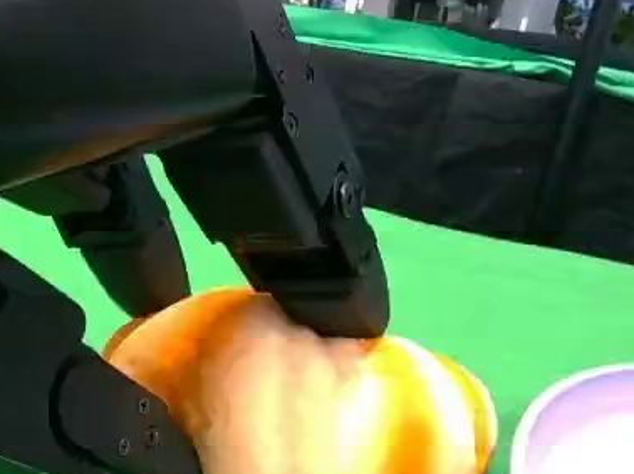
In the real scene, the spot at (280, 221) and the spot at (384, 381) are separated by 4.9 cm, point to point.
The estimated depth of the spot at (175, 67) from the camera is 7.6 cm.
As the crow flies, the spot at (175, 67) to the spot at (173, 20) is 0.5 cm.
